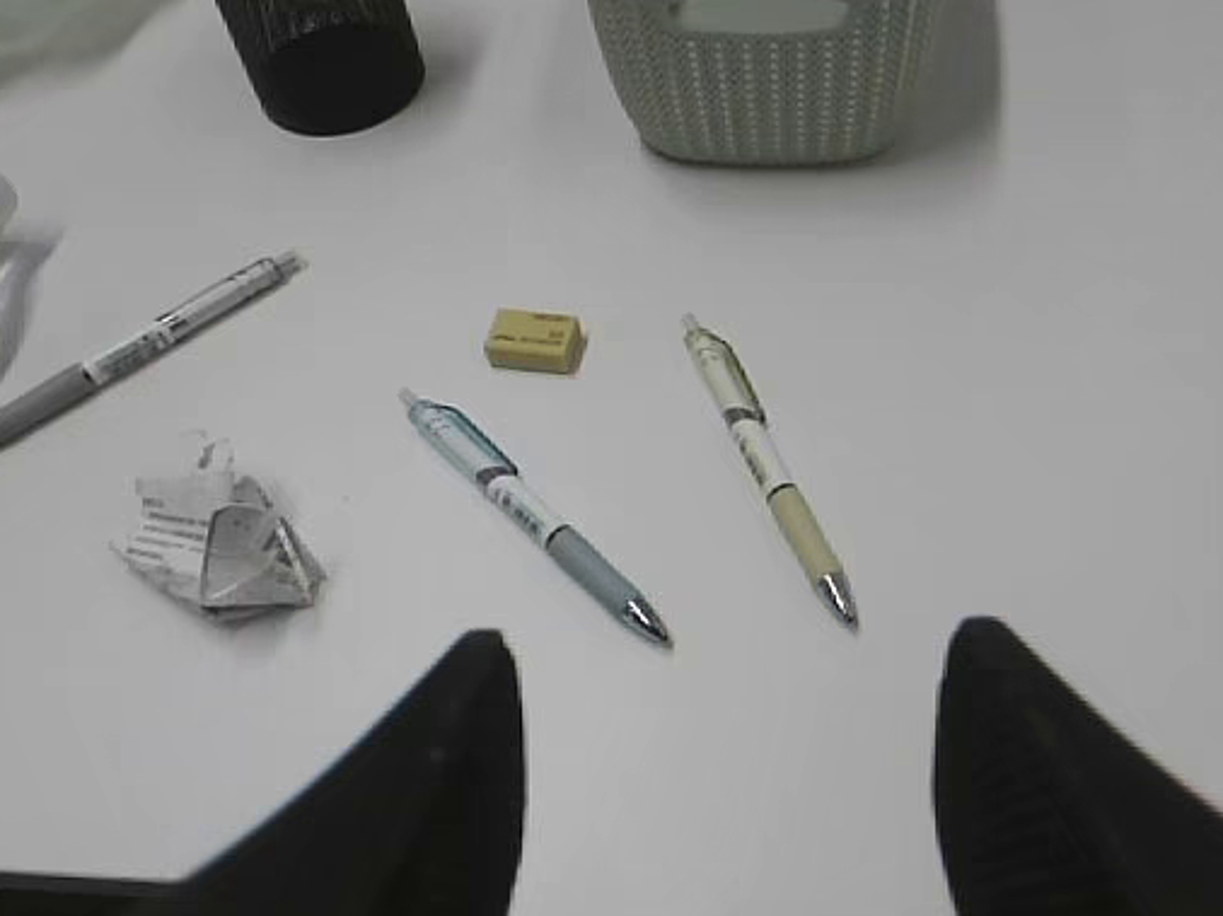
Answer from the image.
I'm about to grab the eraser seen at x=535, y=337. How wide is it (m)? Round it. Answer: 0.02 meters wide.
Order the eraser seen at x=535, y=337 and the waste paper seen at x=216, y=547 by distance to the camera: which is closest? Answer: Looks like the waste paper.
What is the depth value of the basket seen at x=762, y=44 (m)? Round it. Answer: Roughly 0.45 meters.
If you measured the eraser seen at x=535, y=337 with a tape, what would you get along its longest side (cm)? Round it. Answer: I'd guess 4 centimeters.
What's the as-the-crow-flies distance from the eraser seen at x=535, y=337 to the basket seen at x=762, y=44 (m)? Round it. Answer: The distance is about 0.14 meters.
